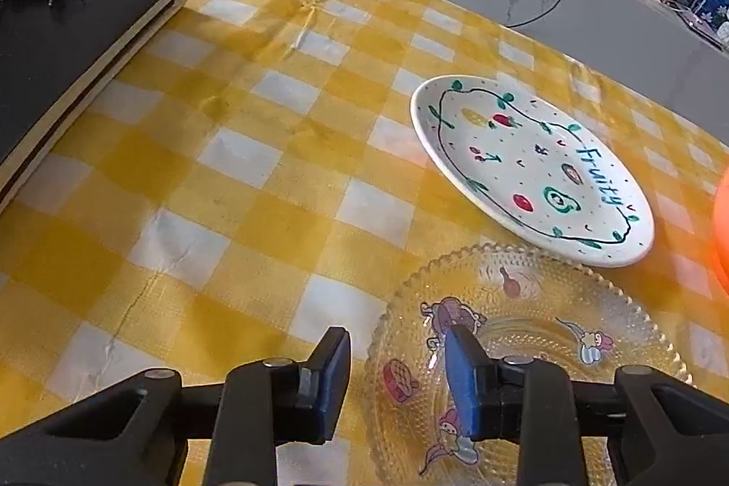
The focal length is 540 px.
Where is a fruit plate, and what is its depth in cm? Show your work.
Location: (521, 159)
Edges: (426, 81), (642, 258)
Apparent size = sqrt((642 - 426)^2 + (258 - 81)^2) = 279 px
Real size ≈ 14.4 cm
Depth = focal length * real size / apparent size = 540 * 14.4 / 279 = 27.9 cm
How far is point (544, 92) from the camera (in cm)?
36.2
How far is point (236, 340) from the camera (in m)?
0.16
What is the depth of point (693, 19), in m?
1.36
